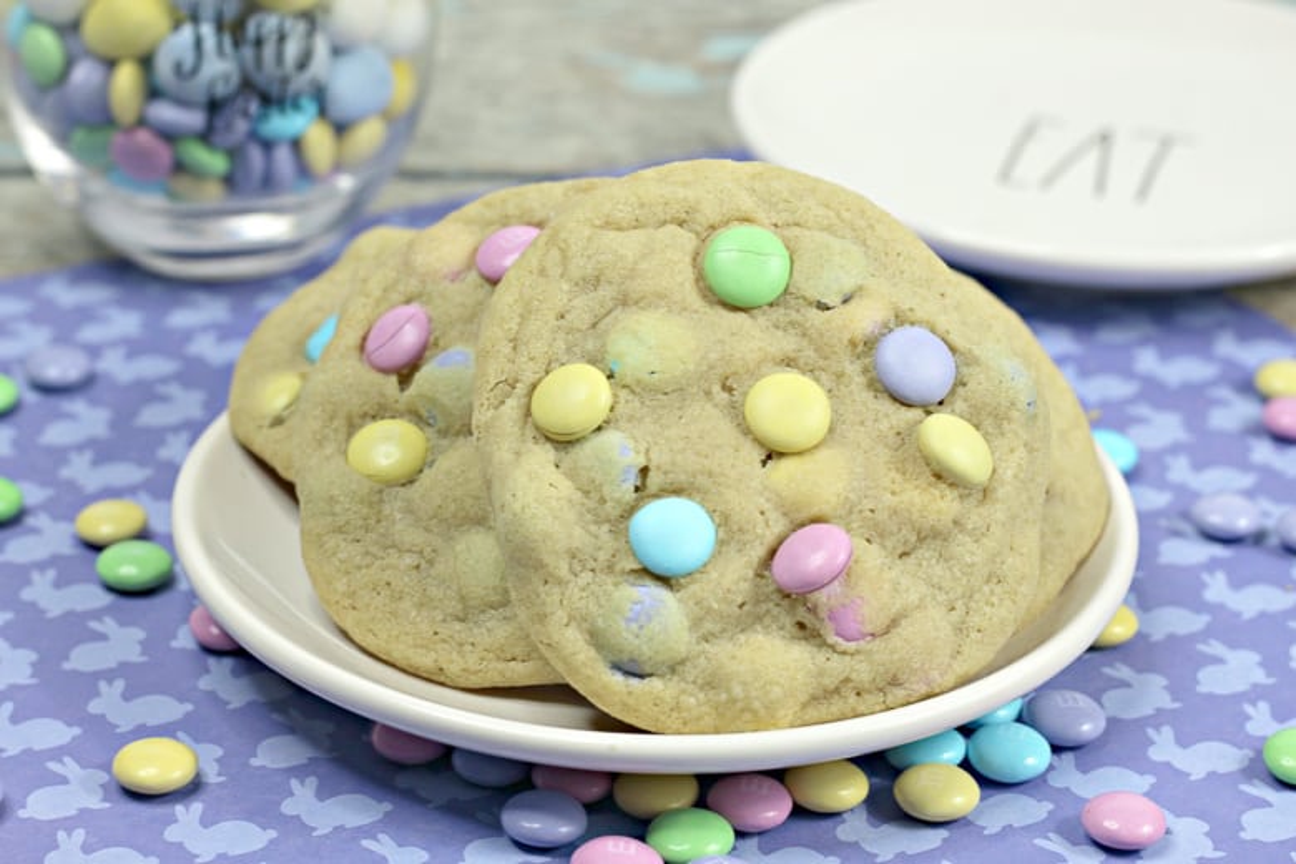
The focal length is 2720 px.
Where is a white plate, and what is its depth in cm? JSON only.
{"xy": [557, 721], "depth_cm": 42.4}
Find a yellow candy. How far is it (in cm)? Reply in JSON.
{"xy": [936, 791], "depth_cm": 41.9}
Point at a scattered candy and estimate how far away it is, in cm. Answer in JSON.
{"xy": [1124, 821], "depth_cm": 41.5}
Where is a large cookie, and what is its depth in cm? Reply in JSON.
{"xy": [768, 456], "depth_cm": 41.7}
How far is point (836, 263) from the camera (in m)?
0.425
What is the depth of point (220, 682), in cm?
45.8
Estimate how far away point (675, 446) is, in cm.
41.3
